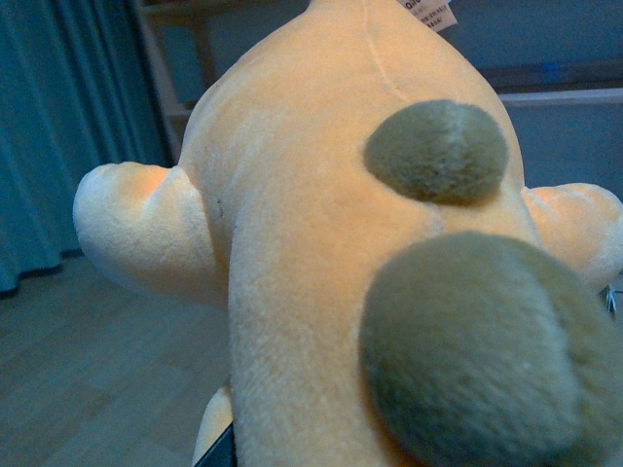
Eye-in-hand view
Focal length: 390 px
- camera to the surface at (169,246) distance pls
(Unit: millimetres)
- 108 mm.
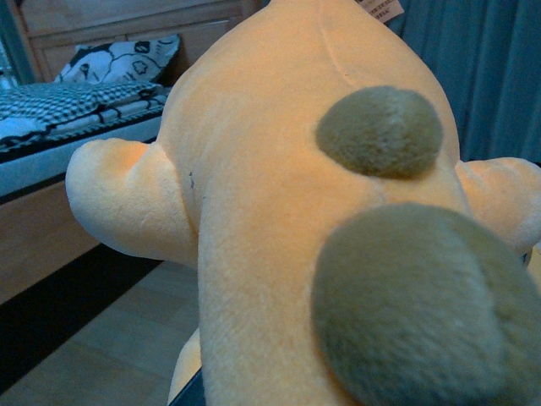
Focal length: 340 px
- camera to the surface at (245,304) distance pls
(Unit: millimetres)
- 62 mm.
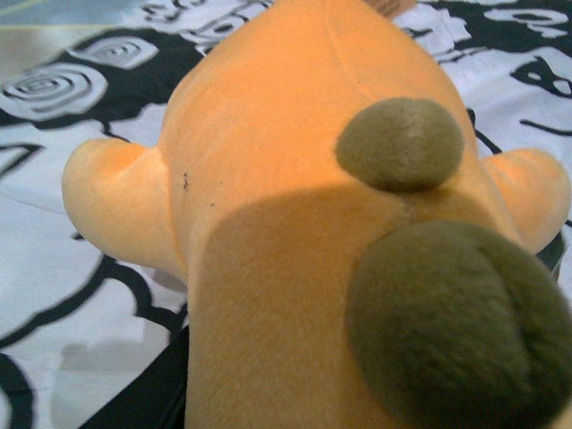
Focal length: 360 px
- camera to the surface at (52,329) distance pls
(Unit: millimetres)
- 178 mm.
